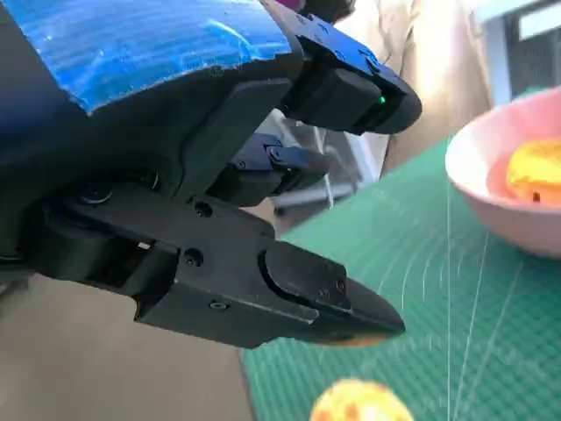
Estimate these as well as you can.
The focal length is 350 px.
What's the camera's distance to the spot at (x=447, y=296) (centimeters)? 32.0 cm
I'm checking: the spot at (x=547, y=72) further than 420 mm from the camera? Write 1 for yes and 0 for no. 1
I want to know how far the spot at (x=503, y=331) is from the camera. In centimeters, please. 27.4 cm
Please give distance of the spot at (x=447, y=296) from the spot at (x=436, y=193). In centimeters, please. 16.8 cm
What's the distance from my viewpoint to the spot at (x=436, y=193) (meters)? 0.444 m
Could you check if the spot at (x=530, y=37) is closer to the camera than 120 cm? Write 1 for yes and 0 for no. 1
